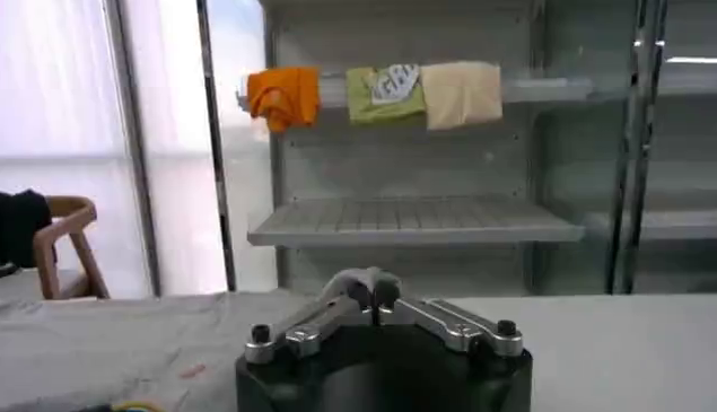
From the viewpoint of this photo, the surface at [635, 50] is 78.3 cm away.
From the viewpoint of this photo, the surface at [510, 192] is 135.1 cm away.
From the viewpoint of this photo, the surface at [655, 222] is 99.4 cm away.
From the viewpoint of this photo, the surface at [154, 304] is 47.7 cm away.
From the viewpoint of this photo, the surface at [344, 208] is 127.1 cm away.
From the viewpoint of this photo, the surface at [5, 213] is 146.9 cm away.
